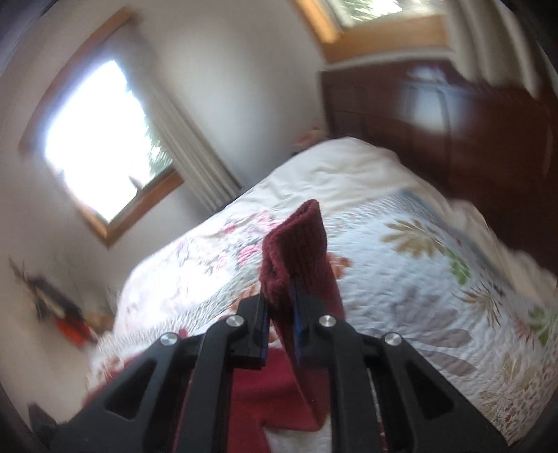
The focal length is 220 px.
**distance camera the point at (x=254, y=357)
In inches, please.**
2.7 inches from the camera.

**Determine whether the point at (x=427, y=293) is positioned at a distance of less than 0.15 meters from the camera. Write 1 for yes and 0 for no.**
0

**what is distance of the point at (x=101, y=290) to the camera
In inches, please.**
Depth: 83.1 inches.

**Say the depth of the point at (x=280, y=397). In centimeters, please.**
27.0 centimeters from the camera.

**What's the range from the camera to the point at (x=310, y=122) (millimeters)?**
Close to 1761 millimeters.

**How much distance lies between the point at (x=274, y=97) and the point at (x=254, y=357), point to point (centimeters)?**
Just about 190.5 centimeters.

